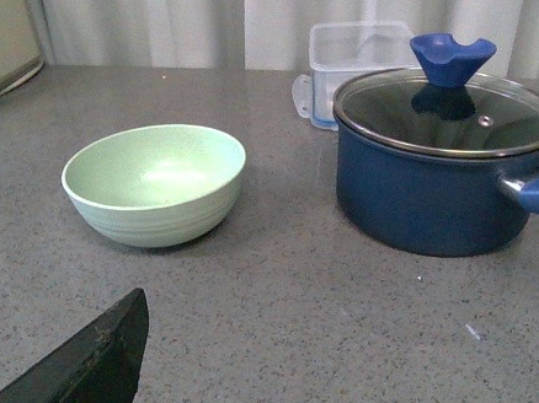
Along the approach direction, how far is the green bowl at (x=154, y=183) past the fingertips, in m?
0.29 meters

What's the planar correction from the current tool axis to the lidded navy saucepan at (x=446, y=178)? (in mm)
right: 86 millimeters, down: 81 millimeters

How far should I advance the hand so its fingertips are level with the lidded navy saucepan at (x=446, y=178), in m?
0.20 meters

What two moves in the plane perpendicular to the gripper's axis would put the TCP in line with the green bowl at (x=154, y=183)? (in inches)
left: 5 inches, down: 5 inches

